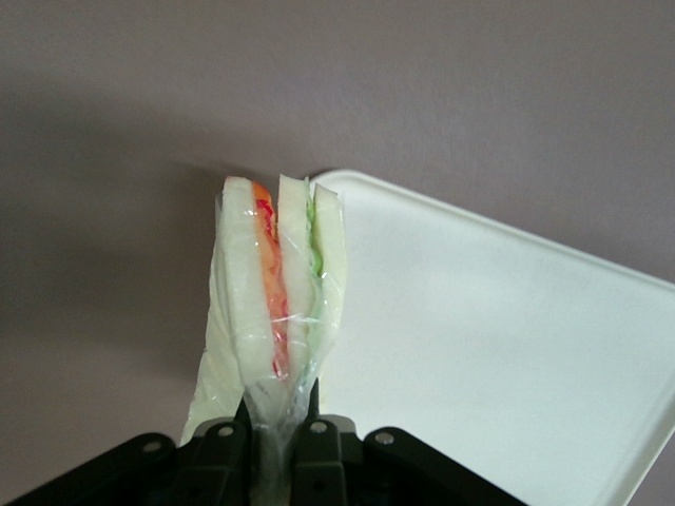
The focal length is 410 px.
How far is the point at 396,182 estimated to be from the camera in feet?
0.870

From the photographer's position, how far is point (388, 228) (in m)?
0.271

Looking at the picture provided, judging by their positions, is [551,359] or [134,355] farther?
[551,359]

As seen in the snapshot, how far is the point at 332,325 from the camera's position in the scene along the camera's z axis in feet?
0.485

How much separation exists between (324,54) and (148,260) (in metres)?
0.164

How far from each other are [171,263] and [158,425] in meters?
0.122

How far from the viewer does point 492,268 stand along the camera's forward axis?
0.957ft

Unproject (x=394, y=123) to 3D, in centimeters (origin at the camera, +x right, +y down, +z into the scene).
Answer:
(3.4, -8.4, 25.4)

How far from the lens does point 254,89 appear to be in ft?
0.775

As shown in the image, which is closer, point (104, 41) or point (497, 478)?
point (104, 41)

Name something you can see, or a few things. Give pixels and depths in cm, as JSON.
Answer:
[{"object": "sandwich", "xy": [272, 286], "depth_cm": 14.6}]

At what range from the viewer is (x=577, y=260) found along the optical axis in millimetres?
302

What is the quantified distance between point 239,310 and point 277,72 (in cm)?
15.9

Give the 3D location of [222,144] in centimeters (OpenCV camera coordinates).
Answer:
(-7.0, -6.7, 24.2)

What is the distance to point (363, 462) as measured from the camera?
10.7cm

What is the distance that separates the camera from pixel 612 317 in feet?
1.055

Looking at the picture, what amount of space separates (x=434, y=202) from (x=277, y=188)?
0.102 m

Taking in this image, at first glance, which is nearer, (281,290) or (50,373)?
(281,290)
